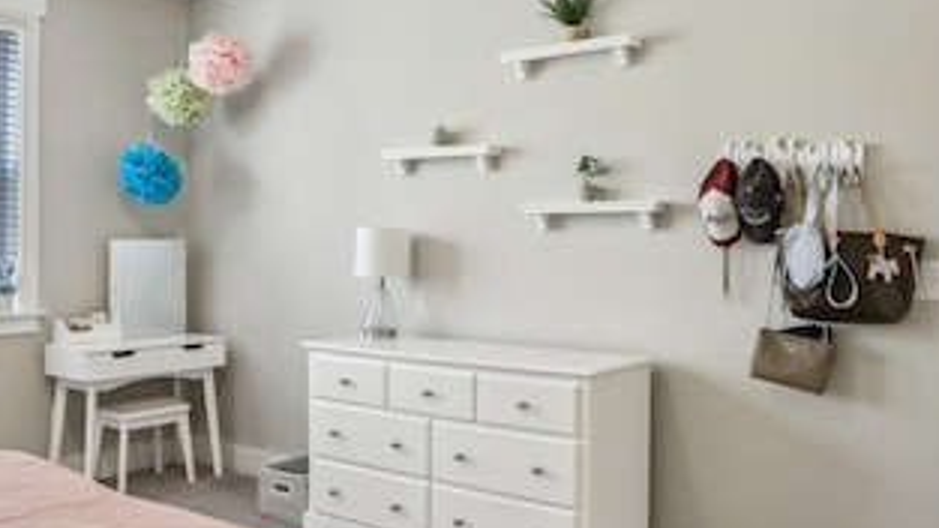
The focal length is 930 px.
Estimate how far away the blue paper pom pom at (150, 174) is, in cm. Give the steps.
Edges: (117, 174), (183, 175)
Actual size ≈ 31.8 cm
Size in the image = √((183 - 117)² + (175 - 174)²) = 66 px
Distance from the camera = focal length × actual size / size in the image = 930 × 31.8 / 66 = 448.1 cm
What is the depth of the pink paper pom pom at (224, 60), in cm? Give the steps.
Edges: (186, 64), (254, 64)
Actual size ≈ 31.8 cm
Size in the image = 254 - 186 = 68 px
Distance from the camera = focal length × actual size / size in the image = 930 × 31.8 / 68 = 434.9 cm
